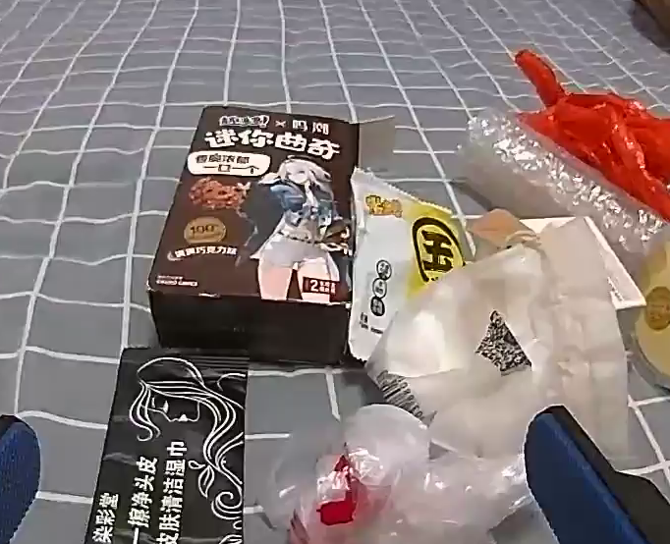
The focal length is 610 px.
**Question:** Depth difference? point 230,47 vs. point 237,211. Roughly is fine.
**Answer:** 26 cm

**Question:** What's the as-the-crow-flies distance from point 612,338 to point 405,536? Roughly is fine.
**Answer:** 12 cm

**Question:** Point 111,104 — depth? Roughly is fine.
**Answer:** 44 cm

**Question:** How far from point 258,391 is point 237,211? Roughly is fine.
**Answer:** 9 cm

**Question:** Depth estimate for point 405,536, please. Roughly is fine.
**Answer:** 19 cm

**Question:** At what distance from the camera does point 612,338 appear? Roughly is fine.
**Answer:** 24 cm

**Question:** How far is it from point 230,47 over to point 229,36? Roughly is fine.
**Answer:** 3 cm

